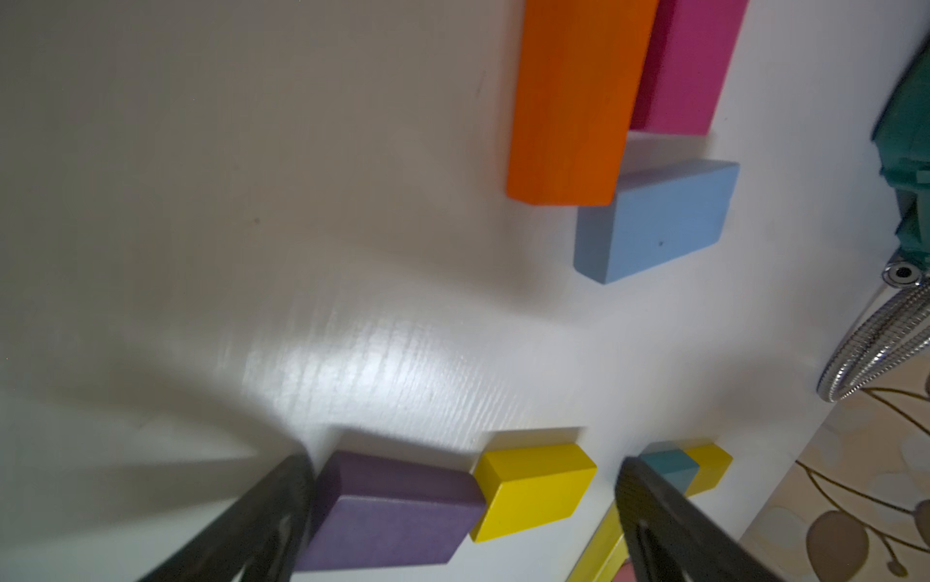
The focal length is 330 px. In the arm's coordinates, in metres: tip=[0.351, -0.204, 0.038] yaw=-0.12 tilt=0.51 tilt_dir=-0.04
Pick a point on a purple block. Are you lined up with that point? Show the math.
Purple block: pixel (395, 512)
Where the gripper would land: (434, 423)
Gap right in the picture: about -0.019 m
Gap up in the picture: about -0.014 m
Picture right, in the arm's axes = (cos(yaw), sin(yaw)) = (cos(-0.12), sin(-0.12)) = (0.993, -0.120)
Picture up, in the arm's axes = (-sin(yaw), cos(yaw)) = (0.120, 0.993)
Move = gap right * picture right + gap up * picture up = -0.019 * (0.993, -0.120) + (-0.014) * (0.120, 0.993) = (-0.021, -0.012) m
Goal = tip + move = (0.351, -0.204) + (-0.021, -0.012) = (0.330, -0.216) m
Distance to move = sqrt((-0.021)^2 + (-0.012)^2) = 0.024 m
Lined up (within 0.02 m)? 0.024 >= 0.02, so no
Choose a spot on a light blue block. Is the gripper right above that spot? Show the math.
Light blue block: pixel (663, 217)
Where the gripper would land: (434, 423)
Gap right in the picture: about 0.076 m
Gap up in the picture: about 0.061 m
Picture right, in the arm's axes = (cos(yaw), sin(yaw)) = (cos(-0.12), sin(-0.12)) = (0.993, -0.120)
Picture up, in the arm's axes = (-sin(yaw), cos(yaw)) = (0.120, 0.993)
Move = gap right * picture right + gap up * picture up = 0.076 * (0.993, -0.120) + 0.061 * (0.120, 0.993) = (0.083, 0.051) m
Goal = tip + move = (0.351, -0.204) + (0.083, 0.051) = (0.434, -0.153) m
Distance to move = sqrt(0.083^2 + 0.051^2) = 0.097 m
Lined up (within 0.02 m)? 0.097 >= 0.02, so no
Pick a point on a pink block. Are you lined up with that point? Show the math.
Pink block: pixel (695, 31)
Where the gripper would land: (434, 423)
Gap right in the picture: about 0.071 m
Gap up in the picture: about 0.107 m
Picture right, in the arm's axes = (cos(yaw), sin(yaw)) = (cos(-0.12), sin(-0.12)) = (0.993, -0.120)
Picture up, in the arm's axes = (-sin(yaw), cos(yaw)) = (0.120, 0.993)
Move = gap right * picture right + gap up * picture up = 0.071 * (0.993, -0.120) + 0.107 * (0.120, 0.993) = (0.083, 0.098) m
Goal = tip + move = (0.351, -0.204) + (0.083, 0.098) = (0.434, -0.106) m
Distance to move = sqrt(0.083^2 + 0.098^2) = 0.128 m
Lined up (within 0.02 m)? 0.128 >= 0.02, so no
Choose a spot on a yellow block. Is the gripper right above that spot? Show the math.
Yellow block: pixel (534, 481)
Where the gripper would land: (434, 423)
Gap right in the picture: about 0.034 m
Gap up in the picture: about -0.032 m
Picture right, in the arm's axes = (cos(yaw), sin(yaw)) = (cos(-0.12), sin(-0.12)) = (0.993, -0.120)
Picture up, in the arm's axes = (-sin(yaw), cos(yaw)) = (0.120, 0.993)
Move = gap right * picture right + gap up * picture up = 0.034 * (0.993, -0.120) + (-0.032) * (0.120, 0.993) = (0.030, -0.036) m
Goal = tip + move = (0.351, -0.204) + (0.030, -0.036) = (0.381, -0.240) m
Distance to move = sqrt(0.030^2 + (-0.036)^2) = 0.047 m
Lined up (within 0.02 m)? 0.047 >= 0.02, so no
